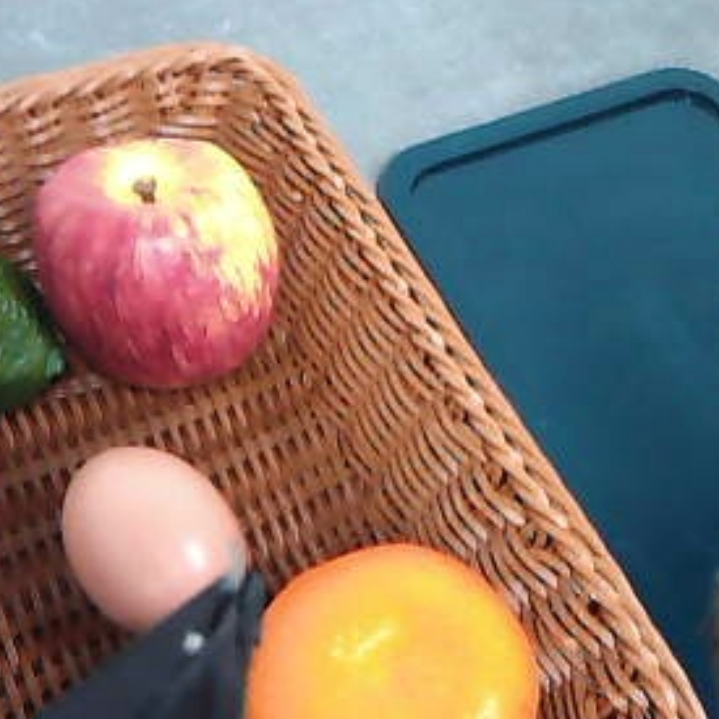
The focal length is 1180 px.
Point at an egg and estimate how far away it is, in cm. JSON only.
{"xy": [152, 532], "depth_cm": 31.7}
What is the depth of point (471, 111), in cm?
49.5
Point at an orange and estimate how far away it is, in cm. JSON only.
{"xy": [396, 673], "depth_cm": 28.4}
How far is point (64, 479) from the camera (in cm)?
37.1
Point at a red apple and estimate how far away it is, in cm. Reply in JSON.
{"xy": [152, 228], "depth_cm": 33.6}
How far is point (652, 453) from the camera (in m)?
0.405
